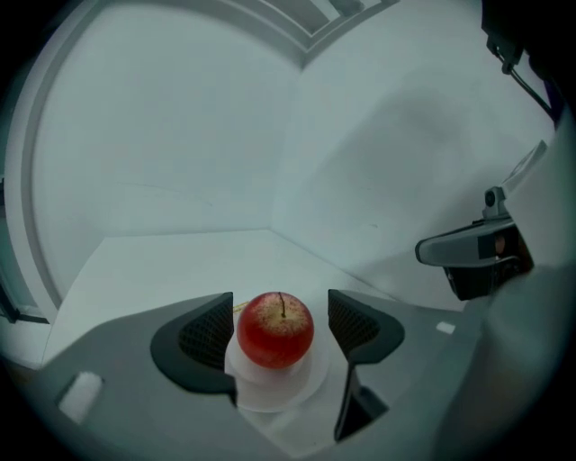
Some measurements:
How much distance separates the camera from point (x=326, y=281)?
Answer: 31.1 centimetres.
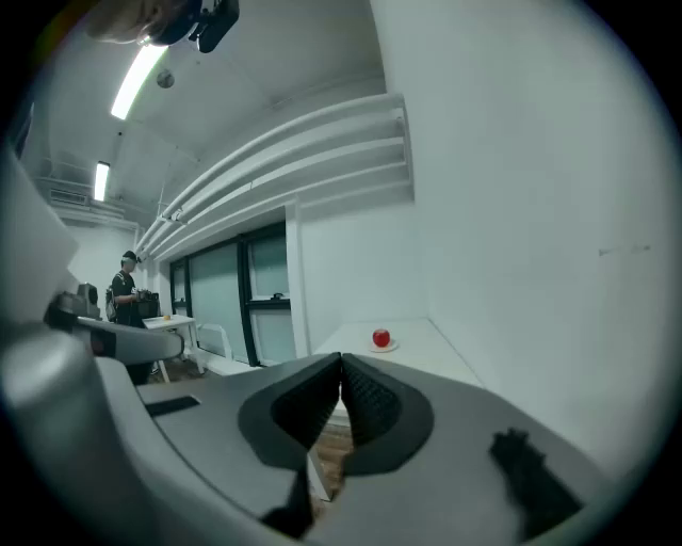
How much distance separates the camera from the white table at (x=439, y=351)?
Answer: 54.8 centimetres.
